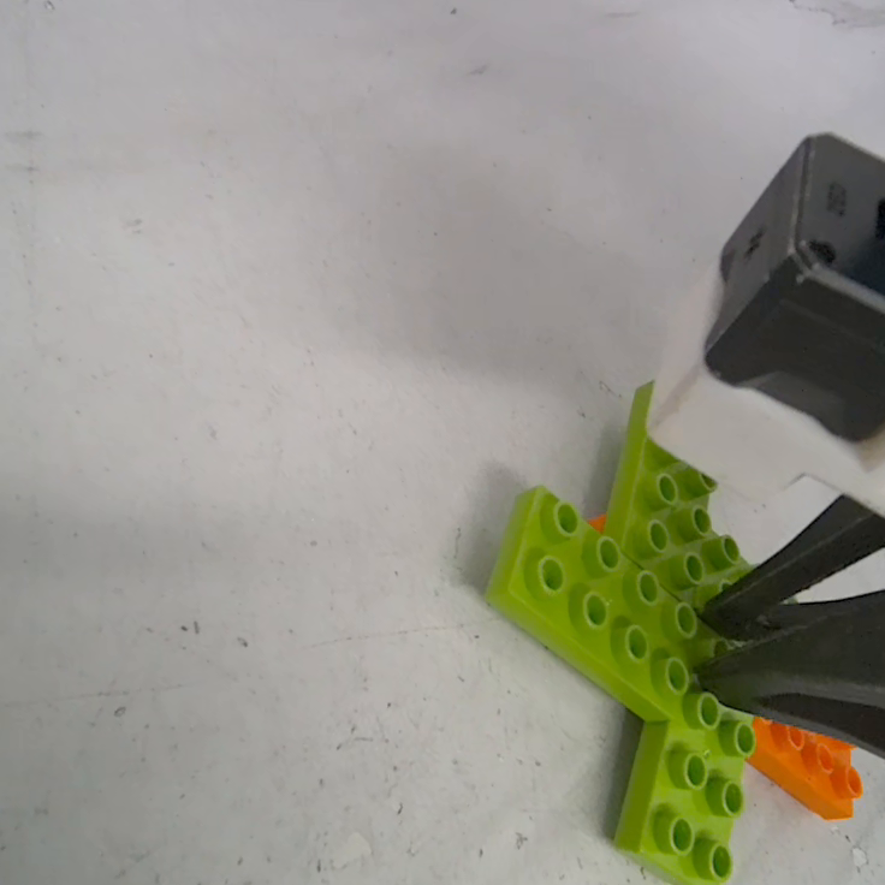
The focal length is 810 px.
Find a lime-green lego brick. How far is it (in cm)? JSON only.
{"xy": [571, 588], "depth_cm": 20.7}
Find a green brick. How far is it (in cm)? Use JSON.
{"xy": [659, 509], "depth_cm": 23.9}
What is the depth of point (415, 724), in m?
0.191
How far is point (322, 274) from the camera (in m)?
0.213
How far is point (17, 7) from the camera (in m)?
0.181
